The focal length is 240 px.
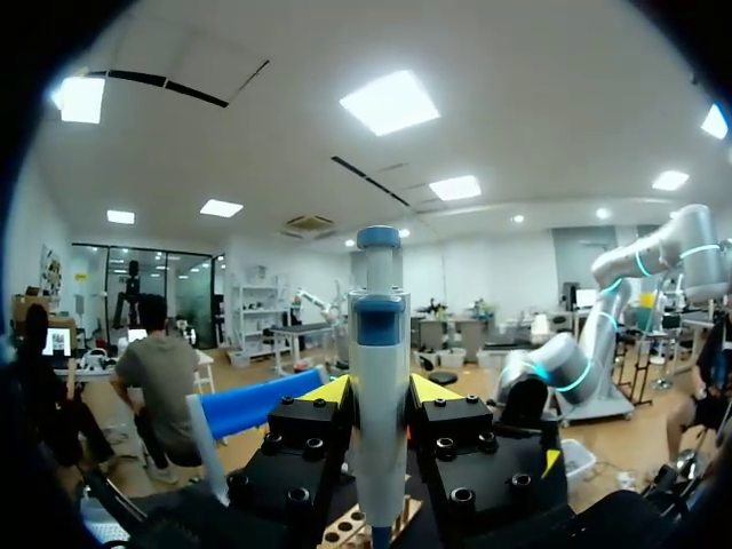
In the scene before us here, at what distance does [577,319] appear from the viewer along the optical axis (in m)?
3.550

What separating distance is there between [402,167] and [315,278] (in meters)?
3.865

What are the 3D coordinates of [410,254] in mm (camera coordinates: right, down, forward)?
(768, -784, 5863)

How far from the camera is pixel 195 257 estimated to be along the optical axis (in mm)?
4495

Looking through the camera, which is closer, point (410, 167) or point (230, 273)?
point (410, 167)

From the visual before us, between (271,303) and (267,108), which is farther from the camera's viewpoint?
(271,303)

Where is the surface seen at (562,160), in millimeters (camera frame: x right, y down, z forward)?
(2134, -1467, 1935)

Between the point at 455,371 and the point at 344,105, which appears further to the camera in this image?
the point at 455,371

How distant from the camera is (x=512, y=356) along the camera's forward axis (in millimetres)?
516

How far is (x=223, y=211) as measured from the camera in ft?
10.331

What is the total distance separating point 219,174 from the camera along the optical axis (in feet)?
7.121

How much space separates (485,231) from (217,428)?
5.285 meters

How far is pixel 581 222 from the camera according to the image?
3519 mm

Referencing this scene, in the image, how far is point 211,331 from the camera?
15.411 feet

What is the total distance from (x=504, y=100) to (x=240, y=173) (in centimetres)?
278.0

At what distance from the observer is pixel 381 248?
0.093m

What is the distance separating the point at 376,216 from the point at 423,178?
4.947 feet

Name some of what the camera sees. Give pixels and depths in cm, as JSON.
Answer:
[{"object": "pipette", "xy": [379, 378], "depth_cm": 8.4}]
